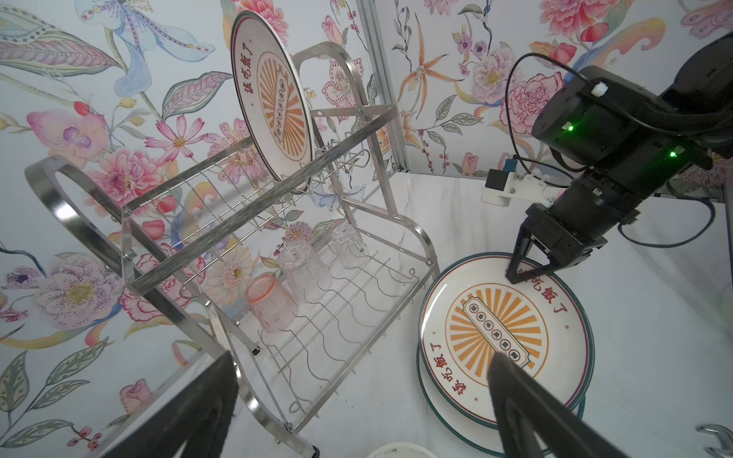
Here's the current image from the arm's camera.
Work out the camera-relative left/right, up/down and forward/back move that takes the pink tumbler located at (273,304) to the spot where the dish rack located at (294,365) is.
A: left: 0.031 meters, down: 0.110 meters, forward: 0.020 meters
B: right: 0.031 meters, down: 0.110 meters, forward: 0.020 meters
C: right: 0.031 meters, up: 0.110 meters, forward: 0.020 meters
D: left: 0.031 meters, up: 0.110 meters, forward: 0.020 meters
B
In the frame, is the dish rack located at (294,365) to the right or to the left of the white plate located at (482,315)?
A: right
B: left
B
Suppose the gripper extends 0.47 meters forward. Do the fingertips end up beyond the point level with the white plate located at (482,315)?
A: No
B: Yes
B
